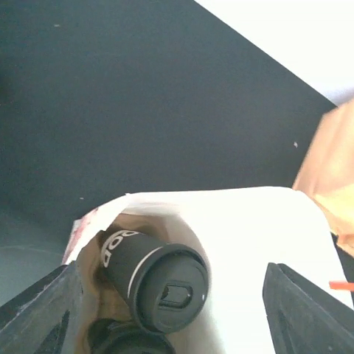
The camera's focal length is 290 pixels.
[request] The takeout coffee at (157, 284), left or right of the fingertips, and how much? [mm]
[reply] 12 mm to the left
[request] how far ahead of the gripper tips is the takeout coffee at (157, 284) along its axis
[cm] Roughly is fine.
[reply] 11 cm
